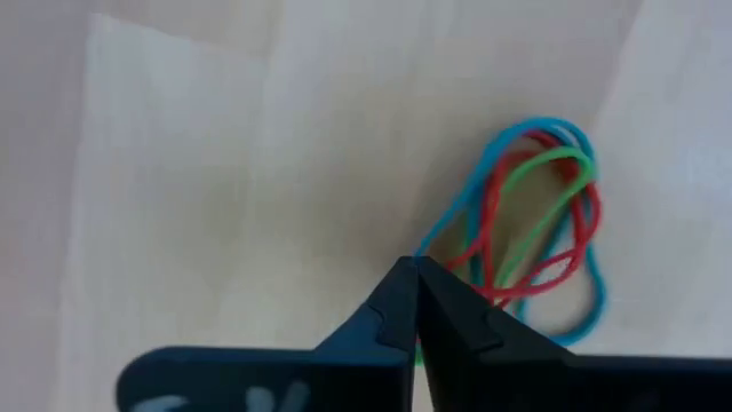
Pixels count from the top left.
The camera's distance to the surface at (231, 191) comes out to eleven centimetres.
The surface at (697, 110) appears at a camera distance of eleven centimetres.
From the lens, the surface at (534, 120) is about ten centimetres away.
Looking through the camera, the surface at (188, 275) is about eleven centimetres away.
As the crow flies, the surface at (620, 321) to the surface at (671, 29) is nine centimetres.
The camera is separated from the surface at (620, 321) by twelve centimetres.
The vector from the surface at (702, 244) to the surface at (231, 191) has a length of fifteen centimetres.
